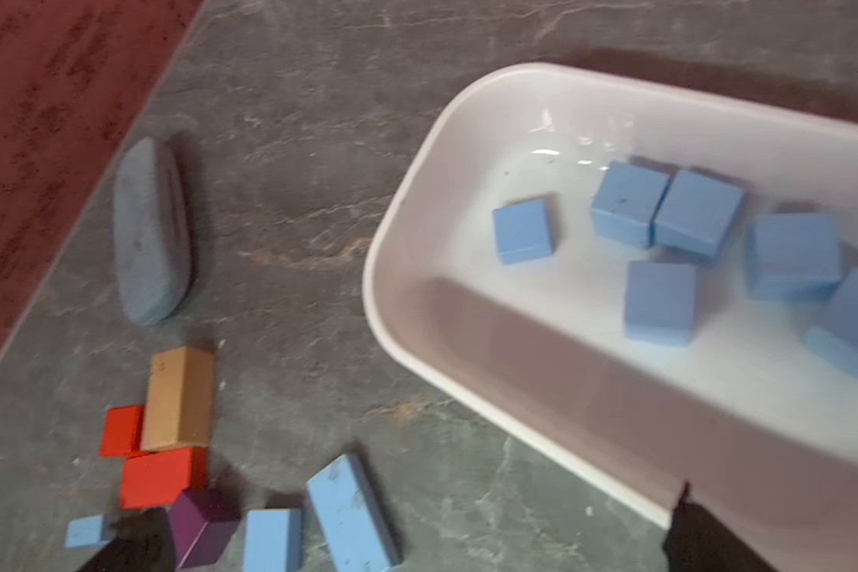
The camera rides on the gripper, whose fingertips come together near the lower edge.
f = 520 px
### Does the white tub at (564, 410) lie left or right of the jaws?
Right.

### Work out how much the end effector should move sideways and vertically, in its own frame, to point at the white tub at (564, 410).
3 in to the right and 4 in down.

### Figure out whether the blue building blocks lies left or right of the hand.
Right.

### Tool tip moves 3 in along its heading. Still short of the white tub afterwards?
Yes.

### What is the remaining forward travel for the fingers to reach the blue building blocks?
Approx. 7 in.

